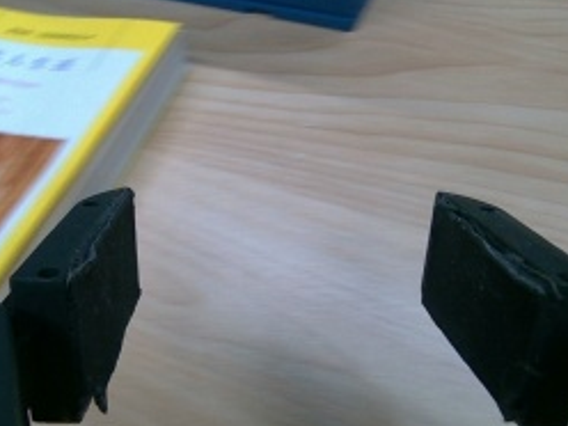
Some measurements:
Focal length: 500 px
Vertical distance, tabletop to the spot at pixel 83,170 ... 1.8 cm
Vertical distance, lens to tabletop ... 13.6 cm
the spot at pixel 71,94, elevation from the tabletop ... 2.0 cm
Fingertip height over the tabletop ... 4.0 cm
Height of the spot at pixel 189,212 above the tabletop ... 0.0 cm
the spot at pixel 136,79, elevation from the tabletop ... 2.2 cm
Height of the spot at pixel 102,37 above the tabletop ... 2.1 cm
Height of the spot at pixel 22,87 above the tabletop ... 1.9 cm
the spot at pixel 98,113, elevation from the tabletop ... 2.1 cm
